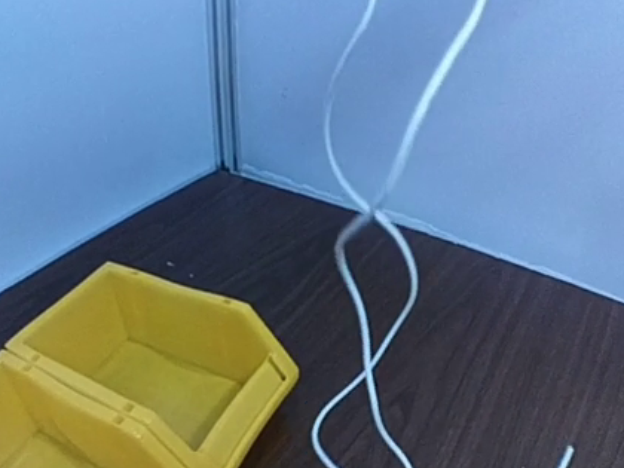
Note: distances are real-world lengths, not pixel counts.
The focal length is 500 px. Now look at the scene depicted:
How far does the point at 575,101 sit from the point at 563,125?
31mm

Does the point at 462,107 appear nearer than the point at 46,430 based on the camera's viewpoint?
No

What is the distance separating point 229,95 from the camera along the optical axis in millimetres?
735

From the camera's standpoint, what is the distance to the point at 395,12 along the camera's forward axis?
0.548m

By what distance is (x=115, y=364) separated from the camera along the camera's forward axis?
397 millimetres

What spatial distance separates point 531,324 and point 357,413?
0.674ft

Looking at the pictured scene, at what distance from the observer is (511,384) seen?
382 mm

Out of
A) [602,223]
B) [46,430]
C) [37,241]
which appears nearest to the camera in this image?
[46,430]

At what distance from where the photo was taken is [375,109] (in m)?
0.621

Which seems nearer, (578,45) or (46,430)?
(46,430)

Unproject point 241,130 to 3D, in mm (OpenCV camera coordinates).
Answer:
(-109, -162, 761)

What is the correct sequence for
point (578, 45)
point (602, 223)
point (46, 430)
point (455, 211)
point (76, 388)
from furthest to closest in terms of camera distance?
point (455, 211), point (602, 223), point (578, 45), point (46, 430), point (76, 388)

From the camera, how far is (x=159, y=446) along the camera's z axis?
0.255 metres

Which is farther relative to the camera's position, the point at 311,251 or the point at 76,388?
the point at 311,251

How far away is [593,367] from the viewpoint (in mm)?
393

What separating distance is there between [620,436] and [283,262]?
0.372 metres

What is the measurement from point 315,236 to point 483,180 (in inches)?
8.37

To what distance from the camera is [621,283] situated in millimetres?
523

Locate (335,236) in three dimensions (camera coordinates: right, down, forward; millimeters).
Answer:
(27, 3, 580)

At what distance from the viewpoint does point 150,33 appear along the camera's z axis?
602 mm

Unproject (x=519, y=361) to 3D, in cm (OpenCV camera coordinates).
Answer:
(18.3, 11.1, 40.4)

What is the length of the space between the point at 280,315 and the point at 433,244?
21.3cm

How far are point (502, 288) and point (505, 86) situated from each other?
22.4cm
